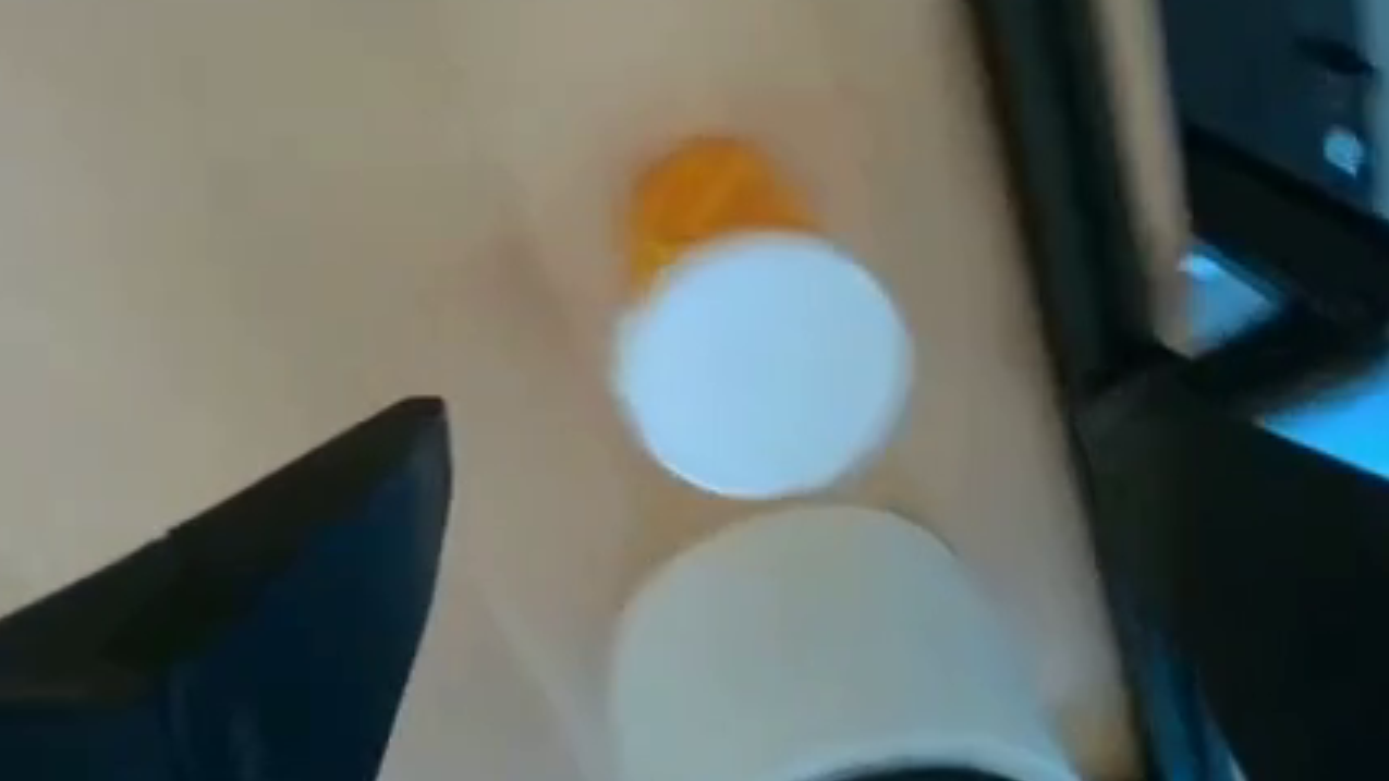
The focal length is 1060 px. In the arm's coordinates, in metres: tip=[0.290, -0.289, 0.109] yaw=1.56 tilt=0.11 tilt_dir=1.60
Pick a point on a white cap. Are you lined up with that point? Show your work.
White cap: at (759, 354)
Where the gripper would land: (708, 273)
Error right in the picture: about 0.008 m
Error up in the picture: about -0.014 m
Picture right, in the arm's axes = (cos(yaw), sin(yaw)) = (cos(1.56), sin(1.56)) = (0.011, 1.000)
Picture up, in the arm's axes = (-sin(yaw), cos(yaw)) = (-1.000, 0.011)
Move = error right * picture right + error up * picture up = 0.008 * (0.011, 1.000) + (-0.014) * (-1.000, 0.011) = (0.014, 0.008) m
Goal = tip + move = (0.290, -0.289) + (0.014, 0.008) = (0.304, -0.281) m
Distance to move = sqrt(0.014^2 + 0.008^2) = 0.016 m
Lined up (within 0.02 m)? 0.016 < 0.02, so yes
